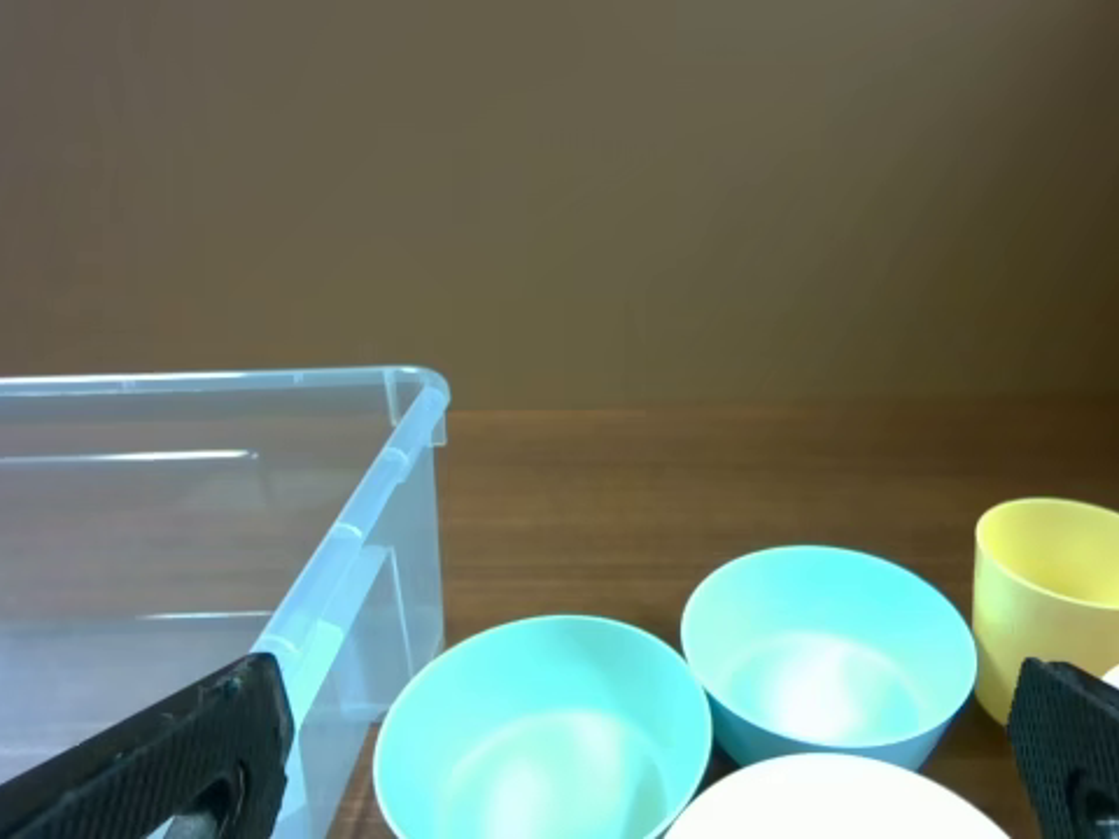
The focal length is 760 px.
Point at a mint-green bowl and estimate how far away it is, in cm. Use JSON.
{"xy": [544, 742], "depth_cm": 31.7}
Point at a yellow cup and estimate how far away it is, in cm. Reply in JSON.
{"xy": [1082, 574], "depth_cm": 33.8}
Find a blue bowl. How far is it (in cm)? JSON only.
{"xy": [828, 644], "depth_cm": 36.8}
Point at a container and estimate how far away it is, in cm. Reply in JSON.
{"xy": [187, 513], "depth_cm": 36.4}
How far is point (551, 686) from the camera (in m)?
0.323
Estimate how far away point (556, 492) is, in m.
0.511
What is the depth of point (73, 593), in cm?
38.1
